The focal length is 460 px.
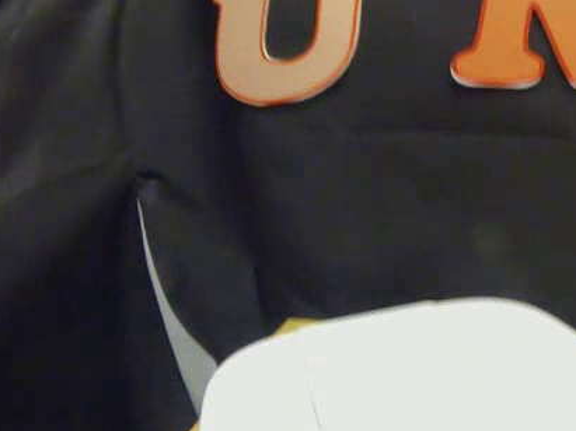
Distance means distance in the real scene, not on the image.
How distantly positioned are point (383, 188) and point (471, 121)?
157 millimetres

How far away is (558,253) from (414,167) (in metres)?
0.236

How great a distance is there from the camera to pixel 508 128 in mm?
503

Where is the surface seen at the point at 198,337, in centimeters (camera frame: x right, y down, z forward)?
(-21.7, 28.1, 97.2)

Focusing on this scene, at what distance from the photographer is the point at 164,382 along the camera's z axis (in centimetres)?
98.0

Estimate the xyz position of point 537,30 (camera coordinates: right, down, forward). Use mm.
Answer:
(257, -278, 456)

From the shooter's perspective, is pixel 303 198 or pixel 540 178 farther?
pixel 303 198

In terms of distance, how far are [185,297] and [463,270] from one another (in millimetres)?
597

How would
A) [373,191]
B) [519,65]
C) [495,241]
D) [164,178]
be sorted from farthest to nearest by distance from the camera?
[164,178]
[373,191]
[495,241]
[519,65]

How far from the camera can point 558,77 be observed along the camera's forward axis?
1.500 feet

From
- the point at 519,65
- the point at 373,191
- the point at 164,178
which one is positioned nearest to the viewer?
the point at 519,65

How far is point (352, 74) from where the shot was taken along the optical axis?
59.3 centimetres

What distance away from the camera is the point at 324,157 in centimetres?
64.8

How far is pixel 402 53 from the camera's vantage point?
0.550 meters

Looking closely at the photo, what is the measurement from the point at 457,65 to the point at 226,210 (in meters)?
0.478

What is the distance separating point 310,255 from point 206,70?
1.316 feet

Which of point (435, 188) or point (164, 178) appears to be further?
point (164, 178)

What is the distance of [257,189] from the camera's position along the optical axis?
29.00 inches

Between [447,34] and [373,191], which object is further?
[373,191]

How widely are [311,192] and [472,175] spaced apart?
0.239 m

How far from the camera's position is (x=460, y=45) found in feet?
1.672

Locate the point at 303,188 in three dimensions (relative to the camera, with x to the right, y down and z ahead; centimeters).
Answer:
(2.1, -4.5, 68.0)

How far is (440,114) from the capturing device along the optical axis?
0.543m
